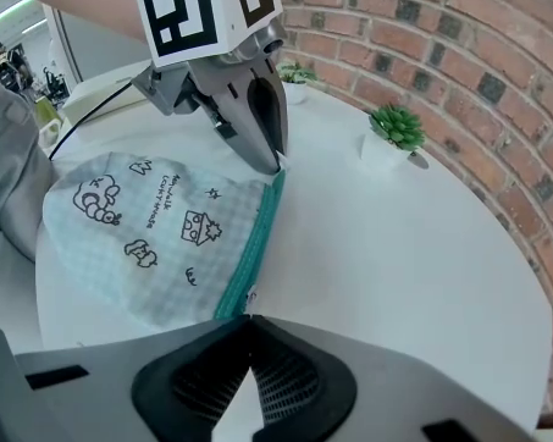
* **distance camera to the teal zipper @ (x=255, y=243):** 5.2 inches
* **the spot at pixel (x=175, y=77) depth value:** 3.9 inches
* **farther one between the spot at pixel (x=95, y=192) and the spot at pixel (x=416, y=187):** the spot at pixel (x=416, y=187)
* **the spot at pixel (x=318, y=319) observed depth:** 4.8 inches
